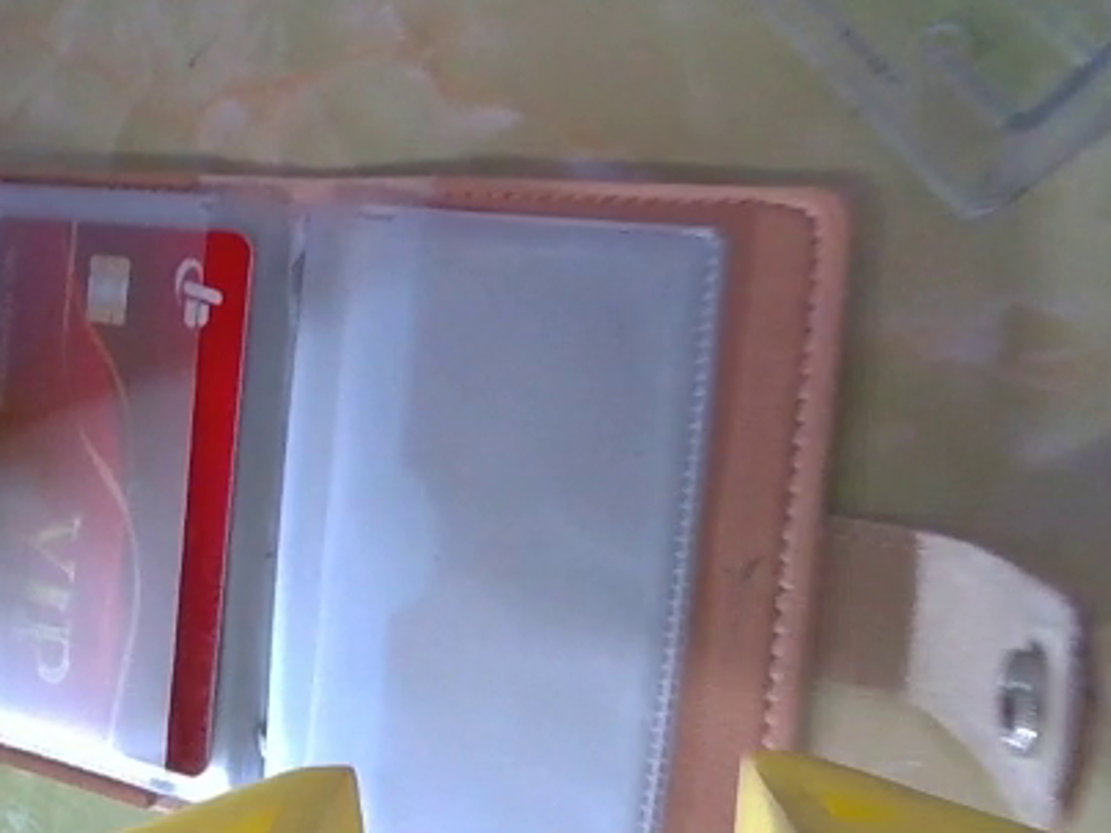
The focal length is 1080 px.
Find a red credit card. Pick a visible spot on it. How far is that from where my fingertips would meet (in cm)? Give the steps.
Where the fingertips would meet: pixel (547, 808), depth ≈ 9.3 cm
Red credit card: pixel (114, 325), depth ≈ 17.5 cm
Ahead = object depth - fingertip depth = 17.5 - 9.3 = 8.2 cm
Right of the fingertips ≈ -6.9 cm
Down from the fingertips ≈ -4.7 cm
Distance = √(ahead² + right² + down²) = √(8.2² + (-6.9)² + (-4.7)²) = 11.7 cm
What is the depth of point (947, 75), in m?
0.134
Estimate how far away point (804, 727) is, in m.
0.140
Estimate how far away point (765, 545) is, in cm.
14.2
